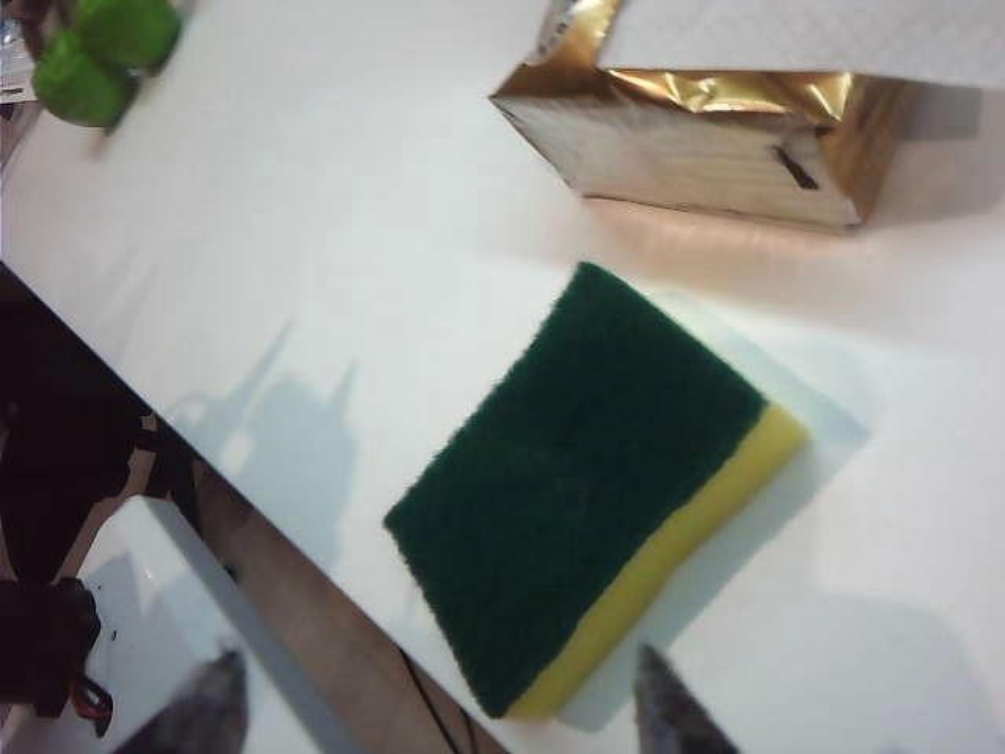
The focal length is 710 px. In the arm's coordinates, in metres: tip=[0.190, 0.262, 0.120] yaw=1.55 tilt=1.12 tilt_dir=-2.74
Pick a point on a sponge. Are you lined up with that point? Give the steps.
Sponge: at (597, 489)
Where the gripper would land if it went straight down: (752, 675)
Error right in the picture ≈ -0.022 m
Error up in the picture ≈ 0.041 m
Picture right, in the arm's axes = (cos(yaw), sin(yaw)) = (cos(1.55), sin(1.55)) = (0.021, 1.000)
Picture up, in the arm's axes = (-sin(yaw), cos(yaw)) = (-1.000, 0.021)
Move = error right × picture right + error up × picture up = -0.022 × (0.021, 1.000) + 0.041 × (-1.000, 0.021) = (-0.041, -0.021) m
New position = tip + move = (0.190, 0.262) + (-0.041, -0.021) = (0.149, 0.241) m
Distance to move = √((-0.041)² + (-0.021)²) = 0.046 m
Lined up (within 0.02 m)? 0.046 ≥ 0.02, so no
